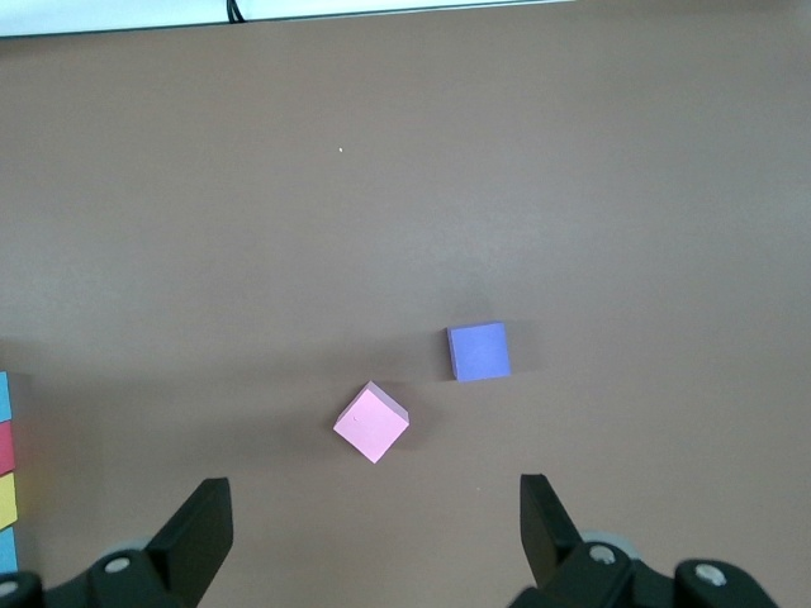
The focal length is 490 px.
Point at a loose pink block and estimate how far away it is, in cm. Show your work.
Location: (373, 422)
Edge pixels: (349, 403), (395, 441)
Size in pixels = √((395 − 349)² + (441 − 403)²) = 60 px
True size ≈ 6.7 cm
Depth = focal length × true size / size in pixels = 490 × 6.7 / 60 = 54.7 cm
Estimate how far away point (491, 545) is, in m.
0.612
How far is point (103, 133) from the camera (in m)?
0.592
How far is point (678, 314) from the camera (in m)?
0.608
